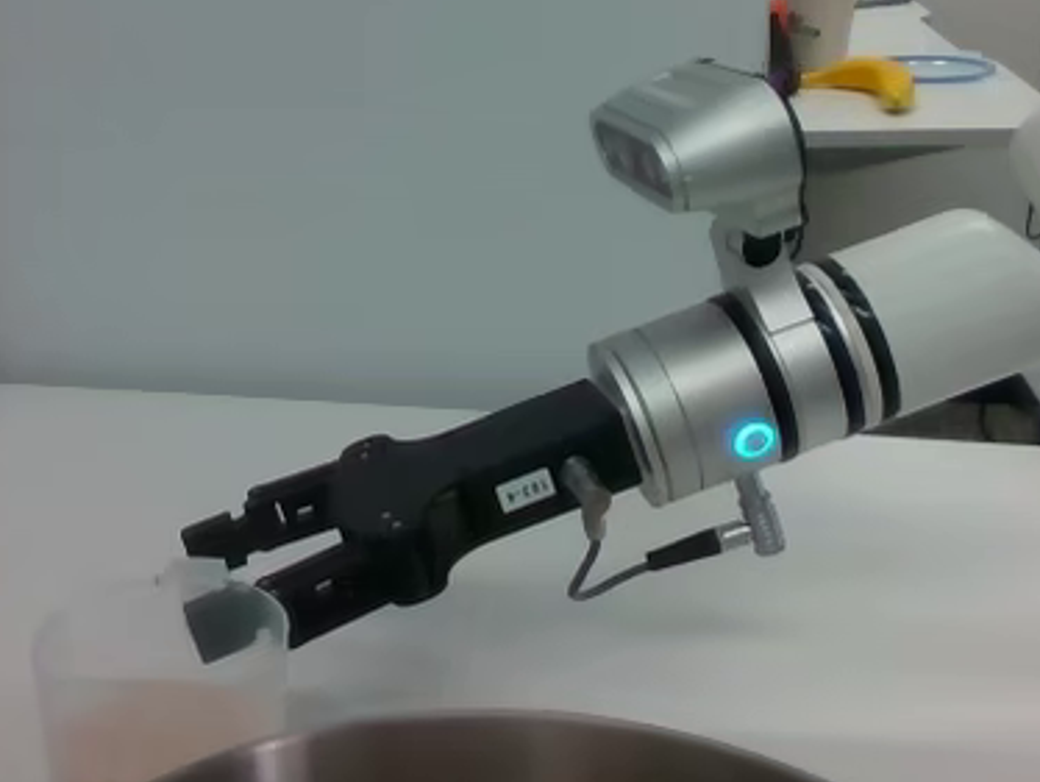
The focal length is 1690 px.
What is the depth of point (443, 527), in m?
0.529
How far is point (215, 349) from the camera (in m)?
0.893
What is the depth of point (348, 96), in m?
0.845
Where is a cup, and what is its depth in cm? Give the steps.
Location: (132, 708)
Edge pixels: (42, 727), (284, 615)
Span in pixels = sqrt((284 - 42)**2 + (727 - 615)**2) = 267 px
Physical span ~ 7.4 cm
Distance from the camera = focal length * physical span / span in pixels = 1690 * 7.4 / 267 = 46.8 cm
